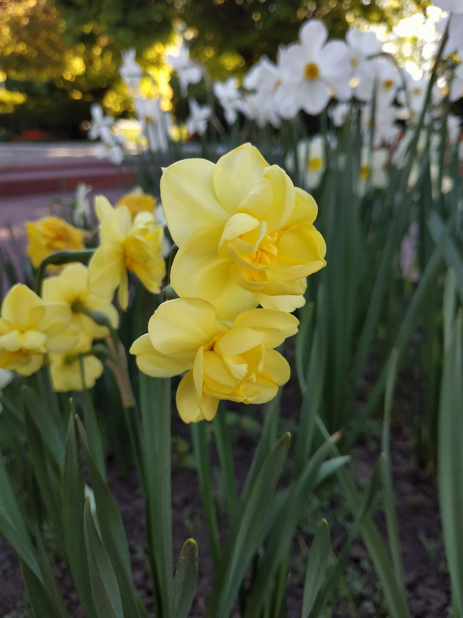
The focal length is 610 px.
Prompt: Determine the length of the yellow petal at pixel <190, 198>.
Response: 0.035 meters

Prompt: how long the clump of daffodils at pixel <231, 280> in real life
Response: 0.110 meters

Prompt: Please tell me the depth of the clump of daffodils at pixel <231, 280> as seen from the camera.
Response: 0.249 meters

